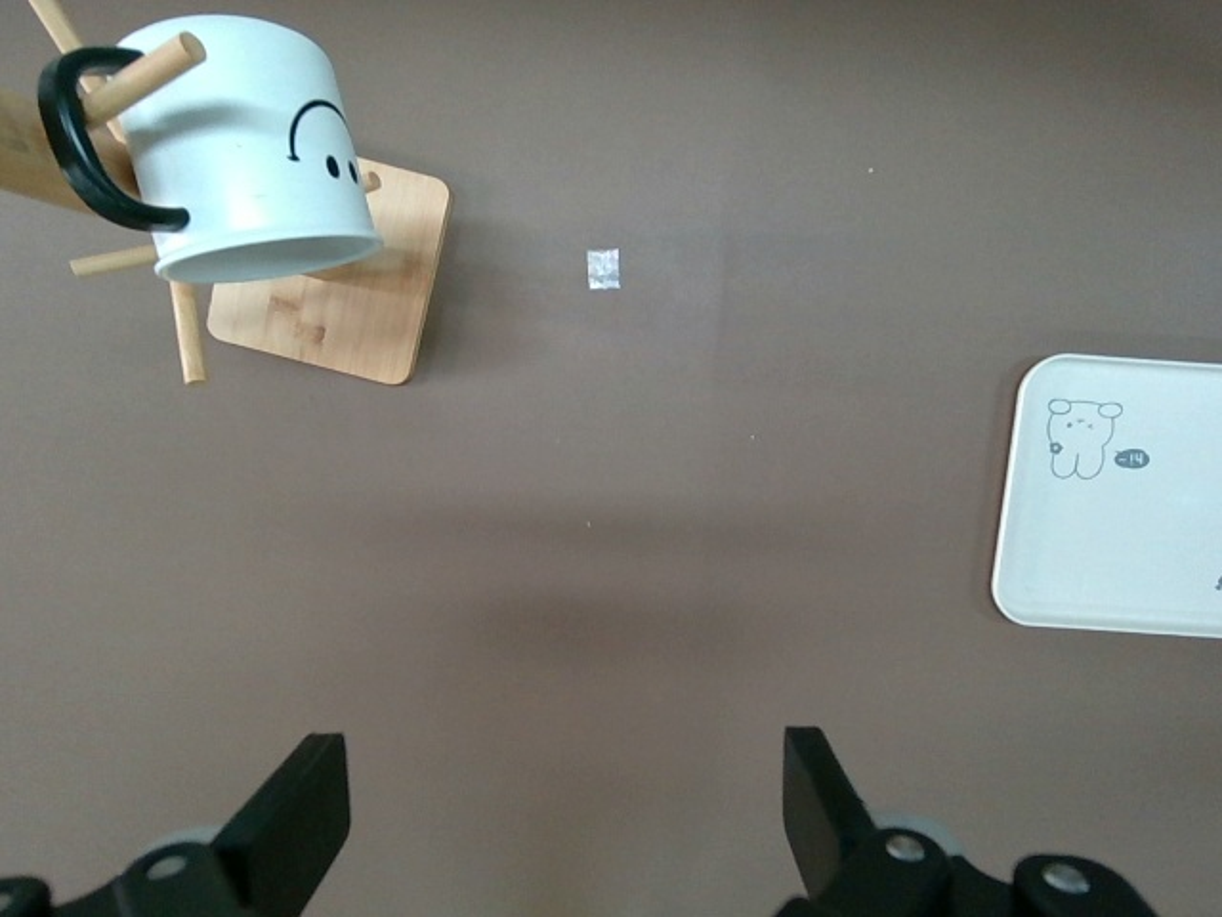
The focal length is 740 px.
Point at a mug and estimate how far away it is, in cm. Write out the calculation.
Pixel: (243, 161)
Opposite edges: (77, 192), (344, 116)
Apparent size = √((344 - 77)² + (192 - 116)²) = 278 px
Physical size ≈ 10.7 cm
Depth = focal length · physical size / apparent size = 740 · 10.7 / 278 = 28.5 cm
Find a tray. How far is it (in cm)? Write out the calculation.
Pixel: (1110, 539)
Opposite edges: (1105, 628), (1123, 359)
Apparent size = √((1123 - 1105)² + (628 - 359)²) = 270 px
Physical size ≈ 21.9 cm
Depth = focal length · physical size / apparent size = 740 · 21.9 / 270 = 60.0 cm
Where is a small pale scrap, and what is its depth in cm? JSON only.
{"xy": [600, 258], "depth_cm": 56.9}
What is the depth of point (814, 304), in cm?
57.4
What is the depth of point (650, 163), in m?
0.560
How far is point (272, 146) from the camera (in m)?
0.289
